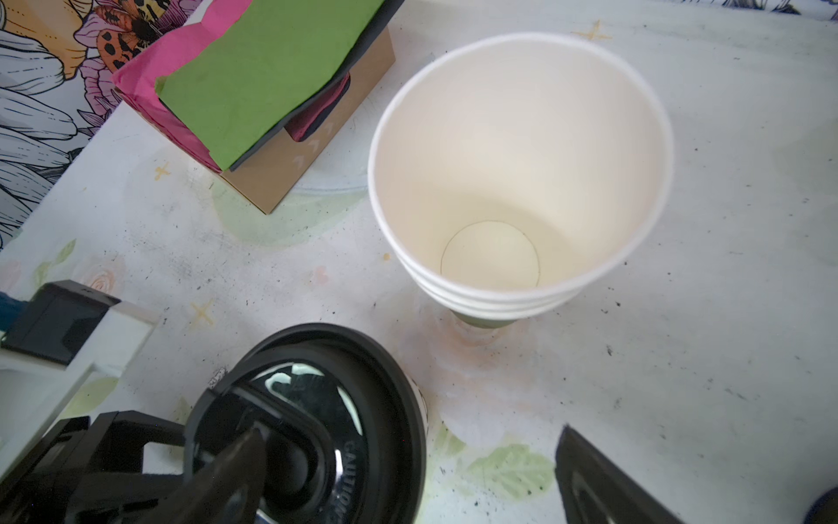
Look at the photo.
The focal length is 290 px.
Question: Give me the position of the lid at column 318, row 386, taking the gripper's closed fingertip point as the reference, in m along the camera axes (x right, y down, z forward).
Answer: (-0.030, -0.016, 0.005)

